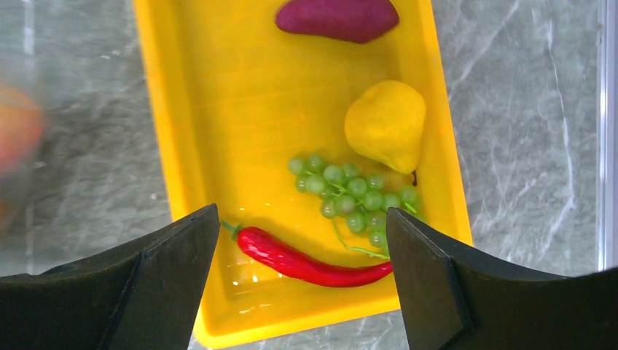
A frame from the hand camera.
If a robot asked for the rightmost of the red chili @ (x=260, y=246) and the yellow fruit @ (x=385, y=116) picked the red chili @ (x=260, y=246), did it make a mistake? Yes
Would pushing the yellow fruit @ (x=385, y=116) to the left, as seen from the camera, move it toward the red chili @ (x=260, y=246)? Yes
